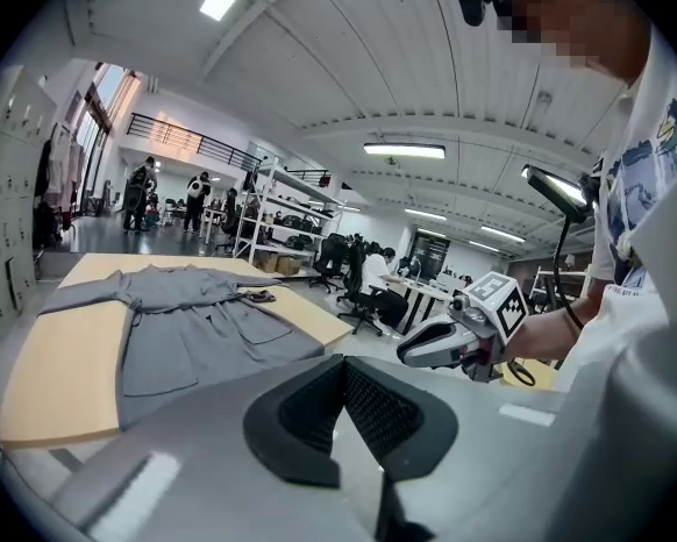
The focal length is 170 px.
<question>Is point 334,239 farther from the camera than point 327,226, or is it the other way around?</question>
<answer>point 327,226</answer>
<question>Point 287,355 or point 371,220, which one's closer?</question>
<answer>point 287,355</answer>
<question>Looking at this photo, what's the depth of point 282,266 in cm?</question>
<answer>307 cm</answer>
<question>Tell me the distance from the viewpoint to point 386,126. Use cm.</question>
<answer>187 cm</answer>
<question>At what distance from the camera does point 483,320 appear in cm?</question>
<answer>19 cm</answer>
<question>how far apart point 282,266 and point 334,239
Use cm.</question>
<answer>108 cm</answer>
